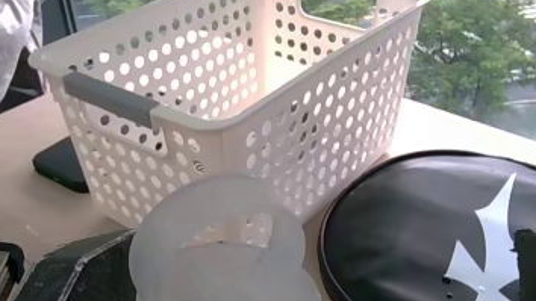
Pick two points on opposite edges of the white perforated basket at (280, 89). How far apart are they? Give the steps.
Actual size ≈ 25.2 cm
Edges: (84, 169), (414, 35)
Size in pixels = √((414 − 84)² + (169 − 35)²) = 356 px
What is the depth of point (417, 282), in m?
0.360
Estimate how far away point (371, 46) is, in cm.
39.0
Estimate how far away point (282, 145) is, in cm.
35.1
